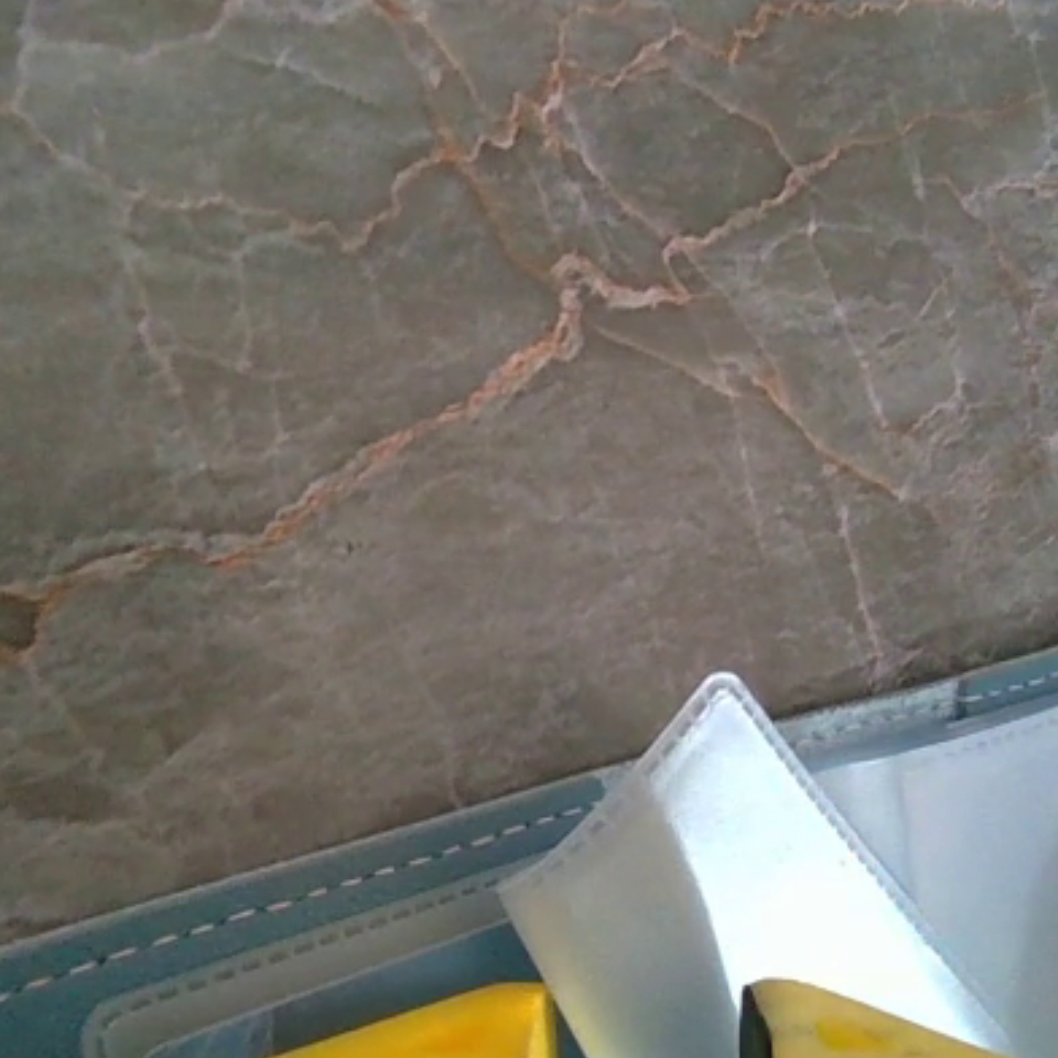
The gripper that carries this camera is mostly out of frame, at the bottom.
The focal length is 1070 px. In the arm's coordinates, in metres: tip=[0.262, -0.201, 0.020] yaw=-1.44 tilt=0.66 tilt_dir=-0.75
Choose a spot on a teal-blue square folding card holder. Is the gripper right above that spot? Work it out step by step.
Teal-blue square folding card holder: at (171, 956)
Where the gripper would land: (596, 1015)
Offset right in the image ≈ -0.036 m
Offset up in the image ≈ 0.011 m
Image right, in the arm's axes = (cos(yaw), sin(yaw)) = (cos(-1.44), sin(-1.44)) = (0.130, -0.991)
Image up, in the arm's axes = (-sin(yaw), cos(yaw)) = (0.991, 0.130)
Move = offset right * image right + offset up * image up = -0.036 * (0.130, -0.991) + 0.011 * (0.991, 0.130) = (0.006, 0.037) m
Goal = tip + move = (0.262, -0.201) + (0.006, 0.037) = (0.268, -0.164) m
Length of the move = sqrt(0.006^2 + 0.037^2) = 0.037 m
Lined up (within 0.02 m)? 0.037 >= 0.02, so no
